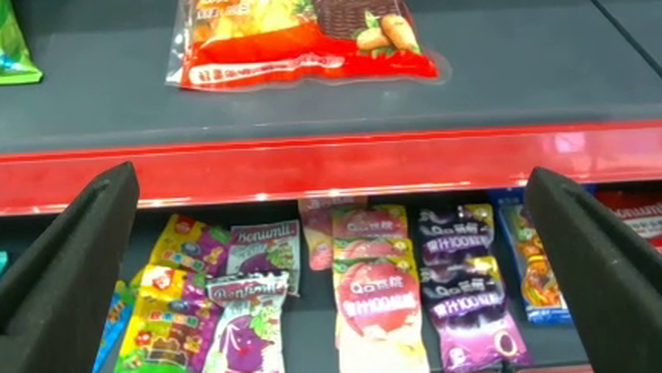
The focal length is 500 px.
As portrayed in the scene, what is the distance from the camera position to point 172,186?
0.315m

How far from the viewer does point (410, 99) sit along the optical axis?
13.62 inches

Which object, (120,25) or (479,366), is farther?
(479,366)

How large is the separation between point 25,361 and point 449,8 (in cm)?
43.3

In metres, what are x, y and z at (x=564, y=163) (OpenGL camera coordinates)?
(0.153, 0.015, -0.346)

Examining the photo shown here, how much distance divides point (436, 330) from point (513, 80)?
40.5 cm

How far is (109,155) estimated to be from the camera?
0.307 meters

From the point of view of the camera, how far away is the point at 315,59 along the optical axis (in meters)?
0.352

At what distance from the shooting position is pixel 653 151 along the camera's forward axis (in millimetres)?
351

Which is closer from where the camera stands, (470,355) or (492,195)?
(470,355)

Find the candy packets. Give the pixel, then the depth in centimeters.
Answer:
(390, 304), 67.2 centimeters

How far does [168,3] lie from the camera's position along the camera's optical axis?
1.439 ft

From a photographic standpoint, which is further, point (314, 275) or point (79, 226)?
point (314, 275)

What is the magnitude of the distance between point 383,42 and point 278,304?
1.362ft

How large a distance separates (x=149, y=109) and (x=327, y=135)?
0.398ft

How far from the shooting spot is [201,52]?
0.347 m

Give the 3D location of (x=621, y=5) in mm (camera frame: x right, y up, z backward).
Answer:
(242, 151, -445)

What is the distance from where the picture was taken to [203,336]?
2.127 ft
